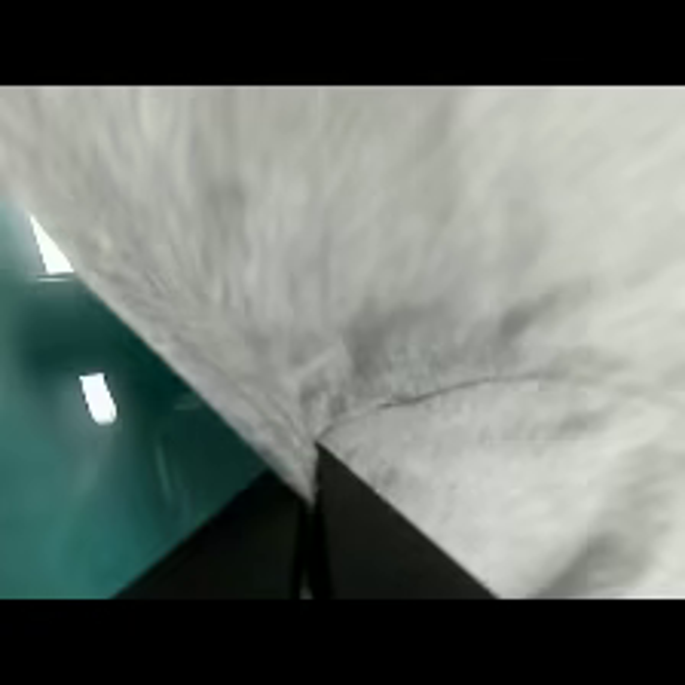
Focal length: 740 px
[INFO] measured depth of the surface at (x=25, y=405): 17.2 cm
